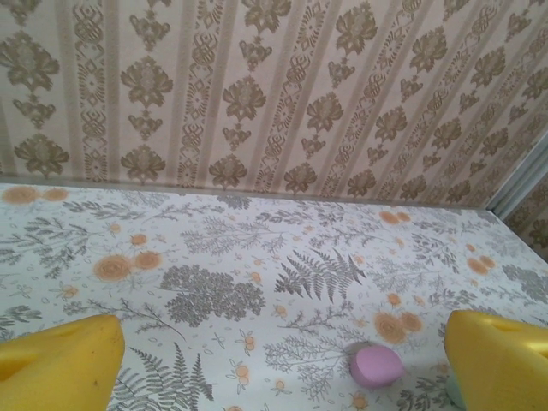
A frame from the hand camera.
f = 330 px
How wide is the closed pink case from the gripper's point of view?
A gripper closing on the closed pink case needs an opening of about 6.3 centimetres.
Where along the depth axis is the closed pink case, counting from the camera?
Along the camera's viewing axis, the closed pink case is 37.2 centimetres out.
